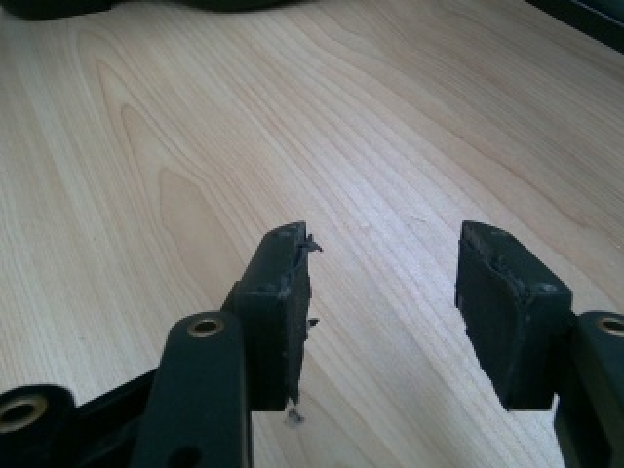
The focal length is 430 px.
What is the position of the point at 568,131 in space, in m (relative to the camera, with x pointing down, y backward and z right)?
(-0.046, -0.179, 0.115)

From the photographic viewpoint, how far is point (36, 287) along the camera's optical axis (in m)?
0.205

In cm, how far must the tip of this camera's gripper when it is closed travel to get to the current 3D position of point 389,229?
6.8

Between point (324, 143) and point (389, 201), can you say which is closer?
point (389, 201)

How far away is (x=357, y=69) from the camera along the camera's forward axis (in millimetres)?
224

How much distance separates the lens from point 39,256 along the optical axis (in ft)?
0.698

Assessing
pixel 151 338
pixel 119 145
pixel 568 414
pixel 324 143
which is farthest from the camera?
pixel 119 145

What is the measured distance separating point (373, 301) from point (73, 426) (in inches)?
4.69

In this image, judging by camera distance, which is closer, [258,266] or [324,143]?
[258,266]

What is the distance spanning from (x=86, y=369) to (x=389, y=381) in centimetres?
12.2

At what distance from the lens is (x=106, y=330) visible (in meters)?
0.186

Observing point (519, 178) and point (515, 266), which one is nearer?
point (515, 266)

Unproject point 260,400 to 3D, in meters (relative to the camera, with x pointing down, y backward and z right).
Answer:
(0.030, -0.076, -0.009)

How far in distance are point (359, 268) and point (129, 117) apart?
161 millimetres

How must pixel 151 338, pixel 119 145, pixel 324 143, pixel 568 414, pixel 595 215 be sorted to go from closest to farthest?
pixel 568 414
pixel 595 215
pixel 151 338
pixel 324 143
pixel 119 145

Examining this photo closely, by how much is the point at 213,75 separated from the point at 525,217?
0.184m

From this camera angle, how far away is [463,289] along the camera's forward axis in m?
0.095

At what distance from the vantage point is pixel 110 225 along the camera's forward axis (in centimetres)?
21.2

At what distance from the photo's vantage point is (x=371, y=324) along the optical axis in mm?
161

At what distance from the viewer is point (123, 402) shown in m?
0.066

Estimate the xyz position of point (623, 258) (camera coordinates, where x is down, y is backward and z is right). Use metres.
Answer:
(0.009, -0.149, 0.118)

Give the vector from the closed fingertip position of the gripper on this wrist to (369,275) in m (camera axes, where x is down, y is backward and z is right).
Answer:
(0.010, -0.059, 0.004)

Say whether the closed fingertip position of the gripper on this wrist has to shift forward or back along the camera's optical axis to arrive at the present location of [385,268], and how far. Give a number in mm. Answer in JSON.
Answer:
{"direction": "forward", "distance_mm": 59}

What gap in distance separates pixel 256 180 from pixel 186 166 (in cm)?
4.0

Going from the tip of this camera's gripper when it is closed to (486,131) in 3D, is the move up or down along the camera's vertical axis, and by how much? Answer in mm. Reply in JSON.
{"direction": "up", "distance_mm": 54}

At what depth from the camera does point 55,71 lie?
0.279 m

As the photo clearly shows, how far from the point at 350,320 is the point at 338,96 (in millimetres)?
118
